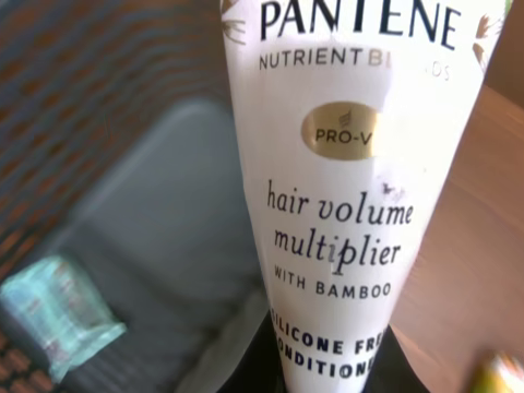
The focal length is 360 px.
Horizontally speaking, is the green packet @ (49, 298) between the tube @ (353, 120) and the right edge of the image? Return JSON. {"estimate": "no"}
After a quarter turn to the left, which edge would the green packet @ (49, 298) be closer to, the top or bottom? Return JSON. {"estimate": "bottom"}
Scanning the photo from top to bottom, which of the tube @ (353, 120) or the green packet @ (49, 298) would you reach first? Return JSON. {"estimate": "the tube"}
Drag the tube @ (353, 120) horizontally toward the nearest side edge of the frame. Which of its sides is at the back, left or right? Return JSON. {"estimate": "left"}
